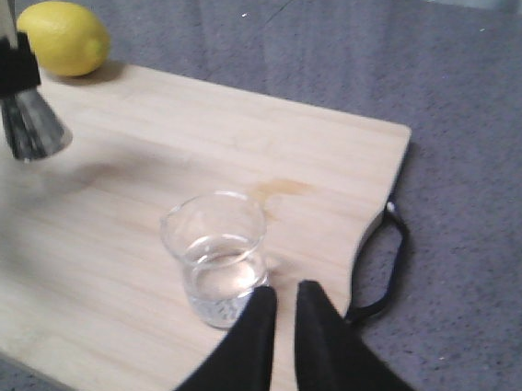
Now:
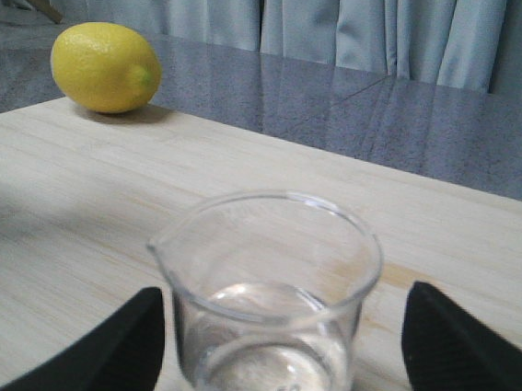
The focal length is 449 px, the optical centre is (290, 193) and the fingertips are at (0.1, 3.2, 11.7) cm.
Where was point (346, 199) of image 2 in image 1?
[263, 134]
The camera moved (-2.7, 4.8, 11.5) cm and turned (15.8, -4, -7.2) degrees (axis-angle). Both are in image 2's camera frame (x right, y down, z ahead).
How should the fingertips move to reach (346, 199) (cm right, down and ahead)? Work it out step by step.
Match in image 1: (263, 134)
Lens distortion: small
Without the rotation = (263, 134) rotated by (-15.8, 4, 7.2) degrees = (294, 257)
Parallax in y = 257 - 199 = 58 px
Pixels from centre = 257 - 193 = 64 px
Depth = (focal length · move down - pixels from centre · move ahead) / parallax = (449 · 4.8 - 64 · 11.5) / 58 = (2155.2 - 736) / 58 = 1419.2 / 58 = 24.5 cm
Right of the camera = (x - centre x) · depth / focal length = (346 - 290) · 24.5 / 449 = 3.1 cm
Down from the camera = (y - centre y) · depth / focal length = (199 - 193) · 24.5 / 449 = 0.3 cm
Offset = (right, down, depth) - fingertips = (3.1, 0.3, 24.5) - (0.1, 3.2, 11.7) = (3.0, -2.9, 12.8) cm
Between the fingers? no
